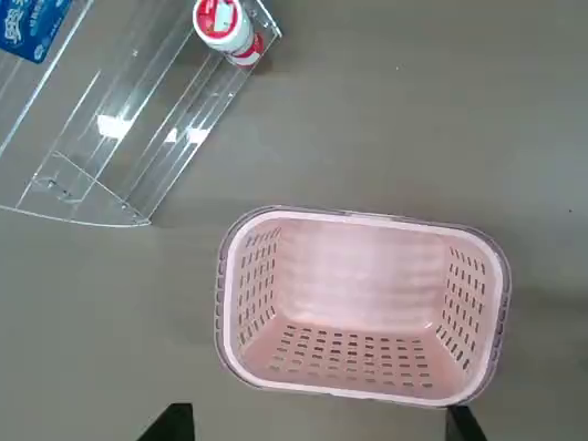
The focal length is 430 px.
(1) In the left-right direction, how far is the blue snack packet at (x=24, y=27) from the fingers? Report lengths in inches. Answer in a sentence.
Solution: With respect to the gripper tips, the lateral displacement of the blue snack packet at (x=24, y=27) is 10.0in to the left.
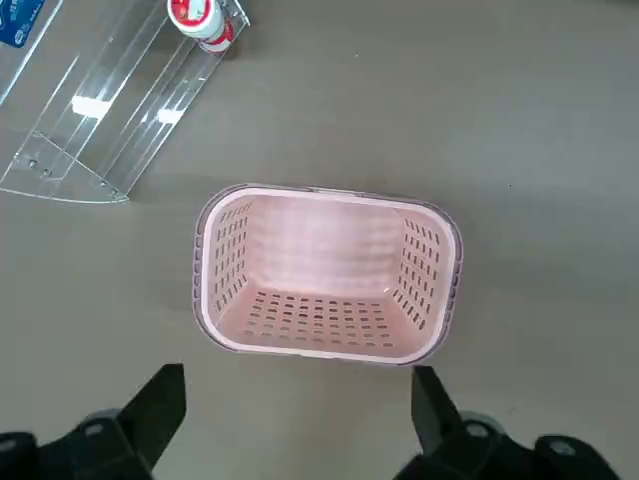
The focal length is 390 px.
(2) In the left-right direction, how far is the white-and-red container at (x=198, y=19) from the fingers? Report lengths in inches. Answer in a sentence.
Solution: With respect to the gripper tips, the lateral displacement of the white-and-red container at (x=198, y=19) is 5.3in to the left.
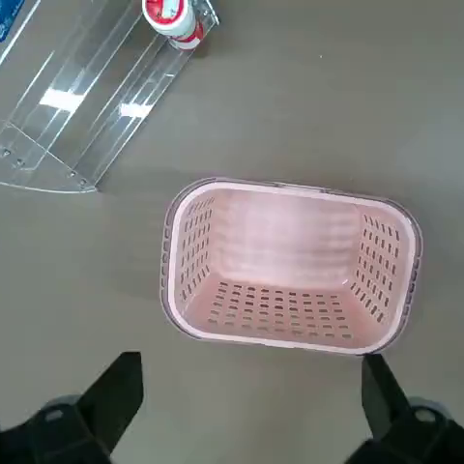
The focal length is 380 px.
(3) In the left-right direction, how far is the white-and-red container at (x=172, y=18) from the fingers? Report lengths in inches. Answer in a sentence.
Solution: With respect to the gripper tips, the lateral displacement of the white-and-red container at (x=172, y=18) is 4.5in to the left.
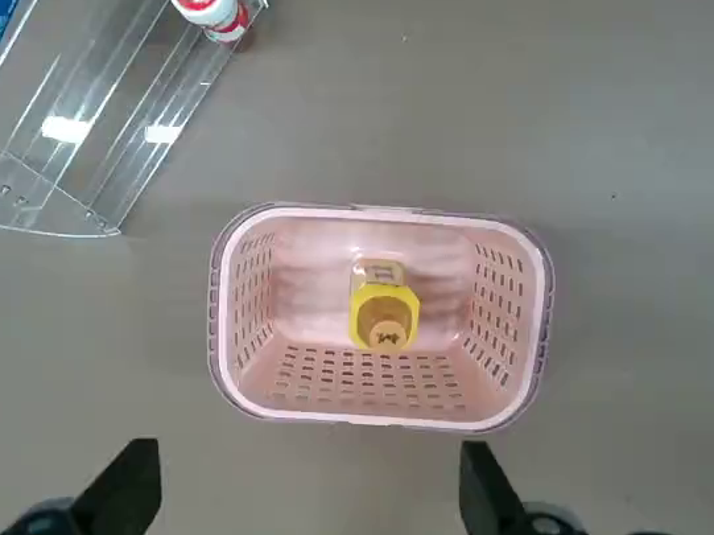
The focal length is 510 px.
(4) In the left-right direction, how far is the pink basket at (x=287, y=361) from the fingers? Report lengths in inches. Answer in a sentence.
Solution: With respect to the gripper tips, the lateral displacement of the pink basket at (x=287, y=361) is 2.3in to the left.
